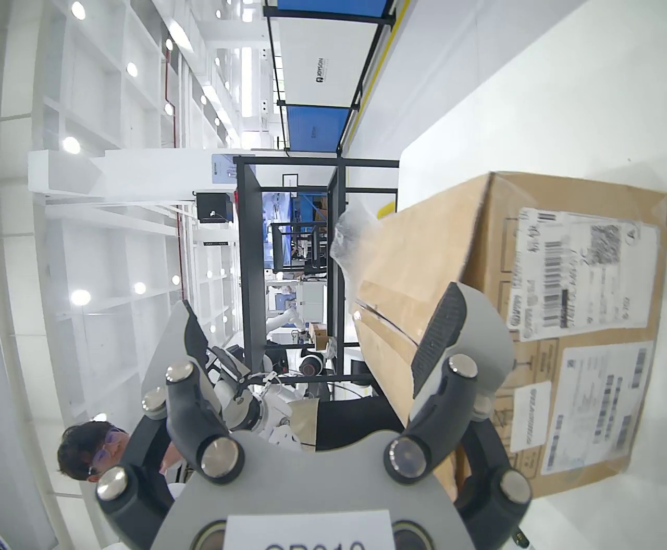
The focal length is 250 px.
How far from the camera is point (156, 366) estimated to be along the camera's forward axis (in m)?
0.08

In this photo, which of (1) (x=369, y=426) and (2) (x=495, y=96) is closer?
(2) (x=495, y=96)

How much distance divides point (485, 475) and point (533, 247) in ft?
0.48

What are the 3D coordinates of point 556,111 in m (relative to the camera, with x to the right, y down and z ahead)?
(0.246, -0.174, 0.245)

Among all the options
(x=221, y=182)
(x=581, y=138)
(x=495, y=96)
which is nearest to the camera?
(x=581, y=138)

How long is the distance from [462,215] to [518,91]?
0.893ft

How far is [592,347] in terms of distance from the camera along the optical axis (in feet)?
0.56

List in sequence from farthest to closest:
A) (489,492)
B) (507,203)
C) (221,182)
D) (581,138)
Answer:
1. (221,182)
2. (581,138)
3. (507,203)
4. (489,492)

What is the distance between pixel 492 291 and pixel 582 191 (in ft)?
0.32

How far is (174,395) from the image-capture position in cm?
7.1

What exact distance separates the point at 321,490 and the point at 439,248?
173 millimetres

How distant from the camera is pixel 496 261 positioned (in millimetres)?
155

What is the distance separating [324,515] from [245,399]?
364 millimetres

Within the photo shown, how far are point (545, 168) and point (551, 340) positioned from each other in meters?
0.21

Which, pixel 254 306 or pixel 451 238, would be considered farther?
pixel 254 306

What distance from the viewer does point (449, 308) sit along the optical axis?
86 mm

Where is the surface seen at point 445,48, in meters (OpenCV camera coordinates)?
(0.734, -1.399, 1.449)

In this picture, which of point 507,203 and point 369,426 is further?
point 369,426

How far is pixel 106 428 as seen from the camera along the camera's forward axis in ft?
2.83

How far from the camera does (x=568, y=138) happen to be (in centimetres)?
23.7

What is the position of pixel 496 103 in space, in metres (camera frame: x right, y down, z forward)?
(0.236, -0.237, 0.329)

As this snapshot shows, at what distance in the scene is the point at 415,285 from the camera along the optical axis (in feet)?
0.73

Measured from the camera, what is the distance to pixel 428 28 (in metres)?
1.61
